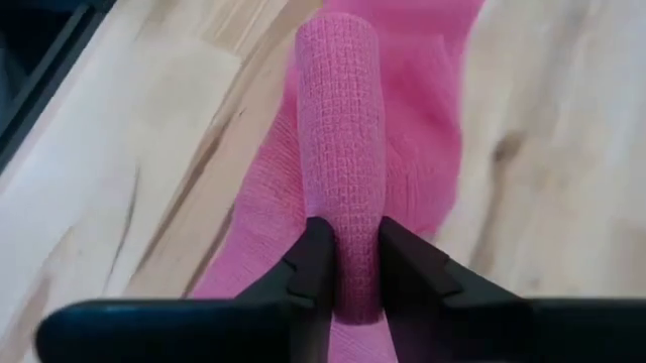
Q: Looking at this photo, what's the depth of point (x=147, y=228)?
1. 2.2 inches
2. 4.0 inches
3. 7.5 inches
4. 1.2 inches
A: 3
Q: Can you tell how far point (x=52, y=61) is from the camera?
1. 4.4 inches
2. 8.2 inches
A: 2
Q: Of point (x=166, y=198) and point (x=585, y=20), which is a longer way from the camera?
1. point (x=166, y=198)
2. point (x=585, y=20)
A: 2
Q: Need depth of point (x=47, y=200) from the camera.
1. 13.3 inches
2. 7.5 inches
A: 2
